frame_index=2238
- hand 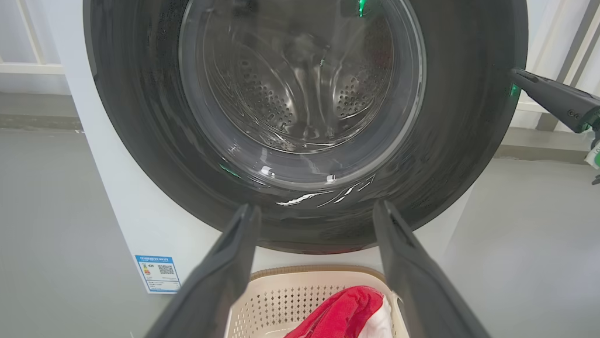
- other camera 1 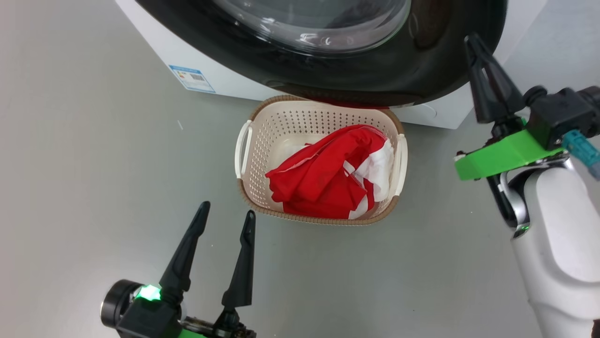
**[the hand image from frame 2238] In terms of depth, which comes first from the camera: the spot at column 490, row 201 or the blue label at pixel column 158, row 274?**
the blue label at pixel column 158, row 274

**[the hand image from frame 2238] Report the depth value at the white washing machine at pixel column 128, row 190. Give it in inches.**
18.4 inches

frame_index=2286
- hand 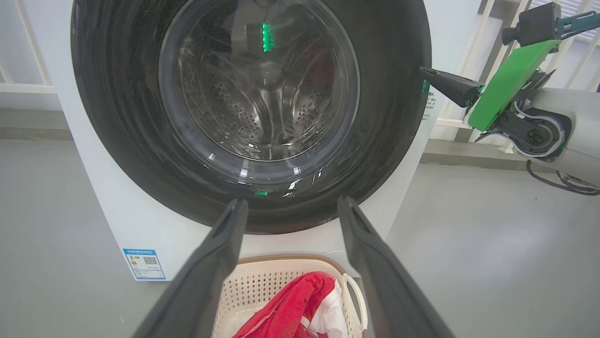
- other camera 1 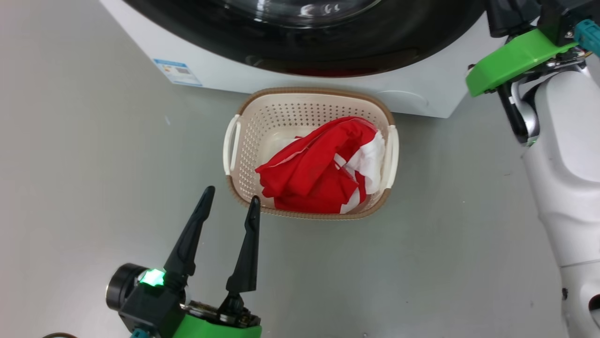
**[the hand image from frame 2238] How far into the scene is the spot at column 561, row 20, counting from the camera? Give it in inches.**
43.3 inches

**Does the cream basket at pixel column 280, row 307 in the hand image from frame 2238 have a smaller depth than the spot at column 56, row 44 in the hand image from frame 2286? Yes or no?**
no

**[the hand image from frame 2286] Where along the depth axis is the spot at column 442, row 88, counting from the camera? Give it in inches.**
10.6 inches

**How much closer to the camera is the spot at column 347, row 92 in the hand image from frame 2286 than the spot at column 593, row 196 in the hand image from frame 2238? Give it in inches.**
24.5 inches

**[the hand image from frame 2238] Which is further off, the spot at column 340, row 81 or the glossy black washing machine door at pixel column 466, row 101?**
the spot at column 340, row 81

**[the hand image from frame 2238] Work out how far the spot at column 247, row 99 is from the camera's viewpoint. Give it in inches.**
17.1 inches

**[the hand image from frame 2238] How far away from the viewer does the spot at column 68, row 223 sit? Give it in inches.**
32.4 inches

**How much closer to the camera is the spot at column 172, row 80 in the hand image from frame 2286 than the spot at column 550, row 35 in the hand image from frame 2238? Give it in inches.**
30.8 inches

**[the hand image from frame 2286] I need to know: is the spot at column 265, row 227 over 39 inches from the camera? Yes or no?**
no

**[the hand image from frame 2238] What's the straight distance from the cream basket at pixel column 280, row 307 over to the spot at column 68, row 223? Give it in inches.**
26.3 inches

